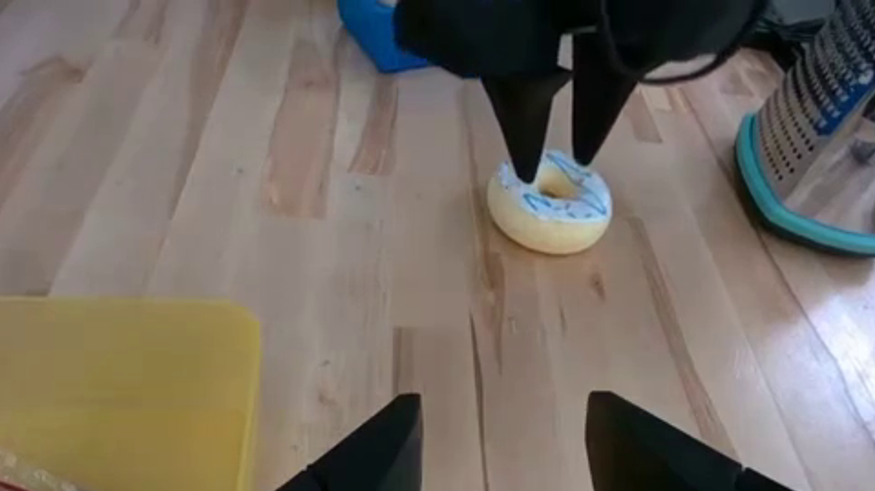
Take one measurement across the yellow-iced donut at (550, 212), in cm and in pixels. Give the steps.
Real size ~ 7.8 cm
Edge pixels: (495, 171), (602, 234)
Size in the image = sqrt((602 - 495)**2 + (234 - 171)**2) = 124 px
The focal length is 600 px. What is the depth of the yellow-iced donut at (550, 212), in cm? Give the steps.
Depth = focal length * real size / size in the image = 600 * 7.8 / 124 = 37.7 cm
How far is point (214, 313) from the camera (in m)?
0.233
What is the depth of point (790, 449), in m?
0.322
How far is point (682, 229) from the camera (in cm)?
42.5
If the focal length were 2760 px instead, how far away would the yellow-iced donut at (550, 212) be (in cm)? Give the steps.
Depth = focal length * real size / size in the image = 2760 * 7.8 / 124 = 173.6 cm
